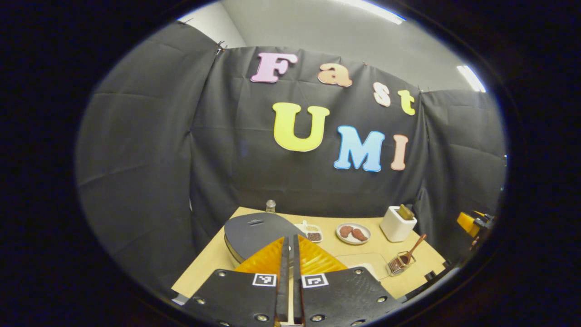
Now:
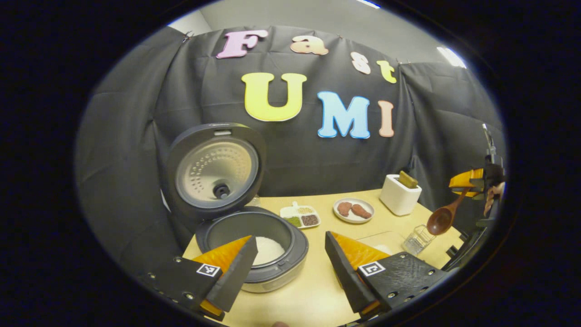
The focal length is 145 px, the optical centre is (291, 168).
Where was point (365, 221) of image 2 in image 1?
[360, 243]
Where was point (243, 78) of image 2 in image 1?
[274, 106]
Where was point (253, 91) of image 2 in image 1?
[281, 121]
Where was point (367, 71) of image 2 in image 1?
[387, 103]
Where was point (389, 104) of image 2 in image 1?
[404, 138]
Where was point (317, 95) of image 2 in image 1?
[337, 128]
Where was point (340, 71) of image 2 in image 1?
[361, 104]
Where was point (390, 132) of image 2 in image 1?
[401, 166]
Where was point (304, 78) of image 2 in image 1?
[327, 112]
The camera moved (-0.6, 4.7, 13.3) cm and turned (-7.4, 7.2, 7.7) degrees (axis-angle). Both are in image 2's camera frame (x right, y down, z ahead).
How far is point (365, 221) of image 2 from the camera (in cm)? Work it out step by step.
Match in image 1: (360, 243)
Lens distortion: too large to triangulate
Depth ≈ 56.5 cm
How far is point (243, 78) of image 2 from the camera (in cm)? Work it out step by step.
Match in image 1: (274, 106)
Lens distortion: too large to triangulate
Depth ≈ 62.3 cm
